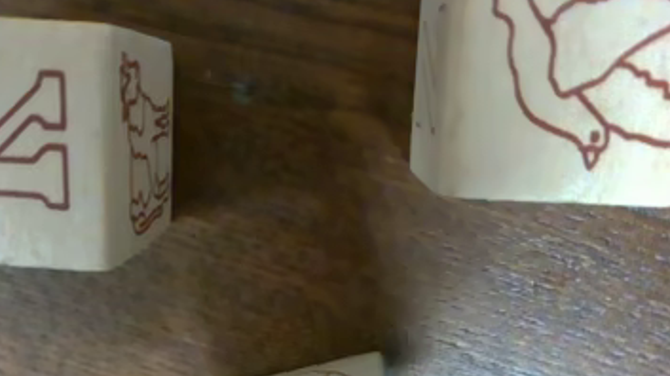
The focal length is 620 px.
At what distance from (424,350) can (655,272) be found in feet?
0.140

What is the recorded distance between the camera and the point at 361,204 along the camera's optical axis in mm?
107

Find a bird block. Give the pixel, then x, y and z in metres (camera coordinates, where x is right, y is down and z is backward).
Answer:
[564, 61], at (0.026, -0.014, -0.073)

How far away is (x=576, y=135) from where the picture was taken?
0.244ft

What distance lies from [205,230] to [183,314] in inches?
0.64

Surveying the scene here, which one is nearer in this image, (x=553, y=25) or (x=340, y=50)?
(x=553, y=25)

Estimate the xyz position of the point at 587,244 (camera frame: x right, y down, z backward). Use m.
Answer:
(0.044, 0.010, -0.108)

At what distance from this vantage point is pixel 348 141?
0.105m

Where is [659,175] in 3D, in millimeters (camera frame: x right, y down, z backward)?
(39, -1, -75)

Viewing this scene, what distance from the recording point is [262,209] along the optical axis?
107 mm

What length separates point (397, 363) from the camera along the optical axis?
0.364 feet

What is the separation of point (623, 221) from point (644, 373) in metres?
0.029

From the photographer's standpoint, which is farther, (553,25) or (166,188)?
(166,188)

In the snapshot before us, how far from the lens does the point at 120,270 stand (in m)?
0.109

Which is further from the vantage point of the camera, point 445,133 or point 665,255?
point 665,255

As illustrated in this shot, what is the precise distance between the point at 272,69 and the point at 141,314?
5.0 centimetres

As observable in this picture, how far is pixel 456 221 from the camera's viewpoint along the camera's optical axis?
10.7 cm

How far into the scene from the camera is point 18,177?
0.075 m
